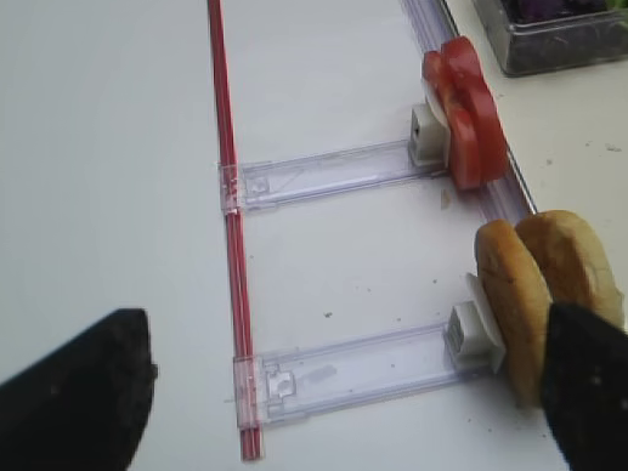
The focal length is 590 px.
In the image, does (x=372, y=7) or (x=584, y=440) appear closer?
(x=584, y=440)

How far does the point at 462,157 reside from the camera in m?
0.346

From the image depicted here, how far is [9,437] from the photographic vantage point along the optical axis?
0.250 ft

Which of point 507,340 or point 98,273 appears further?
point 98,273

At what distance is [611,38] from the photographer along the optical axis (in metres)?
0.411

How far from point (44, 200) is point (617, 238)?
1.239ft

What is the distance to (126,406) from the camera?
4.37 inches

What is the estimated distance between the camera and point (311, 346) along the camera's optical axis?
1.136 ft

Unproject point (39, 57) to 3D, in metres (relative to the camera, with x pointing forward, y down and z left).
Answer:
(0.502, -0.147, 0.226)

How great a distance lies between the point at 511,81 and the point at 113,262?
30.7 centimetres

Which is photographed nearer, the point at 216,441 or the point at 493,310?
the point at 493,310

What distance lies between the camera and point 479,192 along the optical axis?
0.386 meters

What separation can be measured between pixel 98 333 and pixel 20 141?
40.2cm

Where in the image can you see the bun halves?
(554, 287)

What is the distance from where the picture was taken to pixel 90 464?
9.9cm

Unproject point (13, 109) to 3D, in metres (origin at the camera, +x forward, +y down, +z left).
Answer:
(0.472, -0.098, 0.231)

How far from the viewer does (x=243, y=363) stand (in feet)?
1.134

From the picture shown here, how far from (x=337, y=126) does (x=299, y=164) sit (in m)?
0.042
